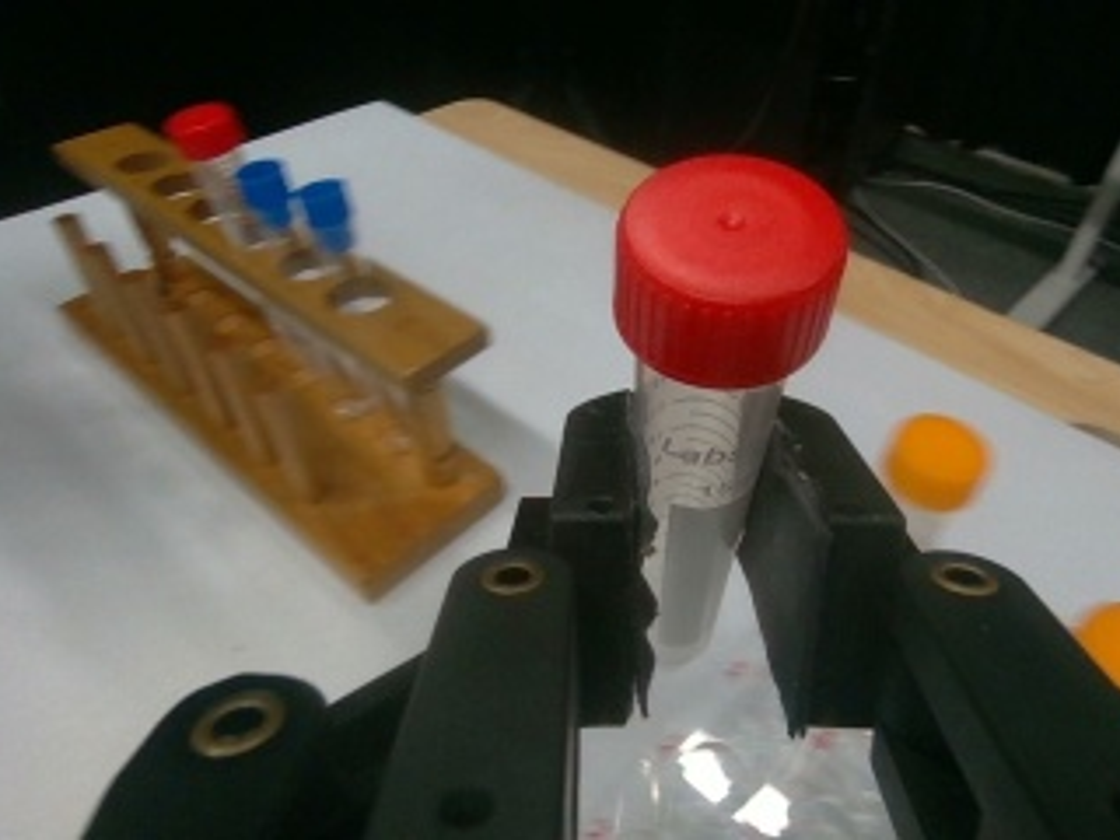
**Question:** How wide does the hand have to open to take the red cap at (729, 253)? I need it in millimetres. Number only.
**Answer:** 18

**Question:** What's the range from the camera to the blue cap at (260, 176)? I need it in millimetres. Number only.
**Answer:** 246

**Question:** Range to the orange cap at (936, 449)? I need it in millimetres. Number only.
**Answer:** 164

